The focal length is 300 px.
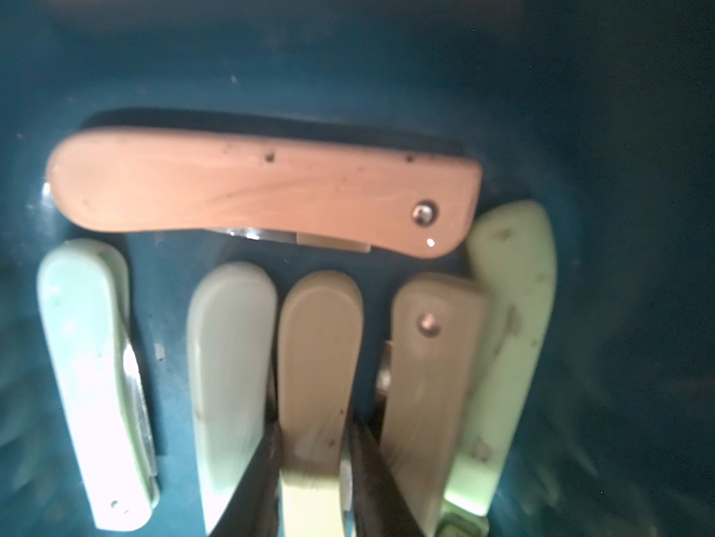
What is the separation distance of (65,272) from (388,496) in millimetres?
99

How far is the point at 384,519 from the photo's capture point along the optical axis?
0.061 metres

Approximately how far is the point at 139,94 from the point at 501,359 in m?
0.108

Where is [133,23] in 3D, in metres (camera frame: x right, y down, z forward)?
(-0.049, -0.049, 0.060)

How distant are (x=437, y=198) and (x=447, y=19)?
35mm

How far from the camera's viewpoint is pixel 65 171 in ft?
0.205

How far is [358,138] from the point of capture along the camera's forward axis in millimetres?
72

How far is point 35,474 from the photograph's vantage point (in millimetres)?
88

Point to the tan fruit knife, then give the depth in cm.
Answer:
[321, 334], 7.7 cm

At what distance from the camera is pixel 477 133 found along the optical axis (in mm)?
73

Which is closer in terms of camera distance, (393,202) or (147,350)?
(393,202)

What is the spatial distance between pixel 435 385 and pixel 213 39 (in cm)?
9.2

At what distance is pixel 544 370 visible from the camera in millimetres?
84

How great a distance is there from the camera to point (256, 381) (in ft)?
0.262

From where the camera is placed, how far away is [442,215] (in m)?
0.070

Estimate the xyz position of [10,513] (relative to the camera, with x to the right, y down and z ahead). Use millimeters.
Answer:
(-109, 72, 82)

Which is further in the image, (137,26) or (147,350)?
(147,350)
